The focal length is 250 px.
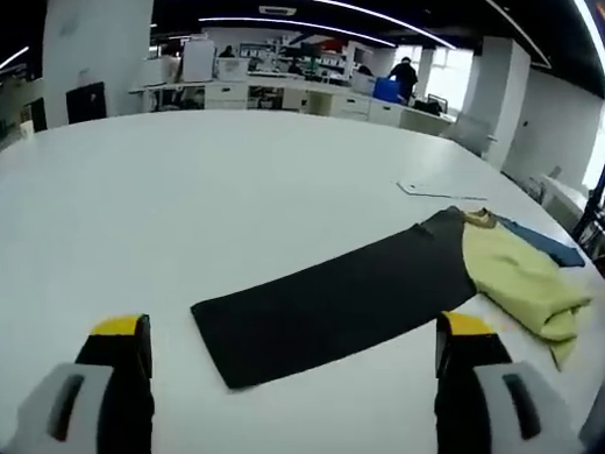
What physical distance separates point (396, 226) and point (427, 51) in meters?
6.949

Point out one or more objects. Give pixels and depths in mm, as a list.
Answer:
- black sleeve (332,305): 224 mm
- strip (436,189): 489 mm
- white table (141,197): 314 mm

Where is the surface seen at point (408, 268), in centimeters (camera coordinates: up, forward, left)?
(-5.1, 27.7, -13.0)

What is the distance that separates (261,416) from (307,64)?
605.3 centimetres

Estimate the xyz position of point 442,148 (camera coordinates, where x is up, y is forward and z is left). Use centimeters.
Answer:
(31.7, 86.4, -58.9)

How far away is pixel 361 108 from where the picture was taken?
2.130 meters

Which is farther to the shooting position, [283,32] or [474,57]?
[283,32]

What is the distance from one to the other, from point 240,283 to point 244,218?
0.109 meters

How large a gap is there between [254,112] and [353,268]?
778 mm

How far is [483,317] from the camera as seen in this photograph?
221 millimetres

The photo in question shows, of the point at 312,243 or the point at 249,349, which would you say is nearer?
the point at 249,349

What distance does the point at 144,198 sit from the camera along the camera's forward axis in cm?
31.4

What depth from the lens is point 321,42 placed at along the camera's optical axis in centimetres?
528.0

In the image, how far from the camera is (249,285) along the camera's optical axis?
22.8 cm

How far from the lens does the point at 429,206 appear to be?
41.8cm

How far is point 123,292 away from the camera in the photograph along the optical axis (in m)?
0.187

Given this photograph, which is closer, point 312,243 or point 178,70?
point 312,243

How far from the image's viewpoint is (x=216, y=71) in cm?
174.8
